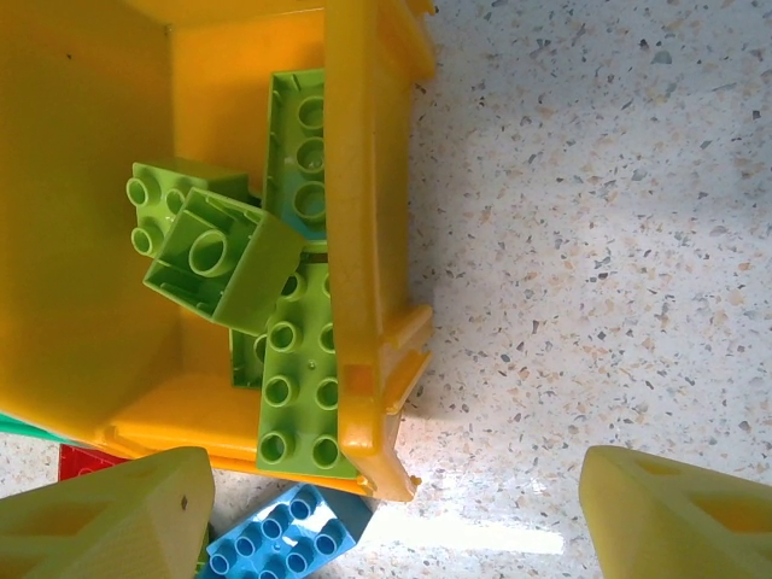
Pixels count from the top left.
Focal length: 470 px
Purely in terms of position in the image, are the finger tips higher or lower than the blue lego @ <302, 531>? higher
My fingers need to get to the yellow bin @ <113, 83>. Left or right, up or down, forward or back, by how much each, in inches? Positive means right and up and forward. -3.9, +2.6, +4.4
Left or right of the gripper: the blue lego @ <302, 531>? left
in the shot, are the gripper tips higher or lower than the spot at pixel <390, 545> higher
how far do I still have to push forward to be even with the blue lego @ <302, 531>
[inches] 2.2
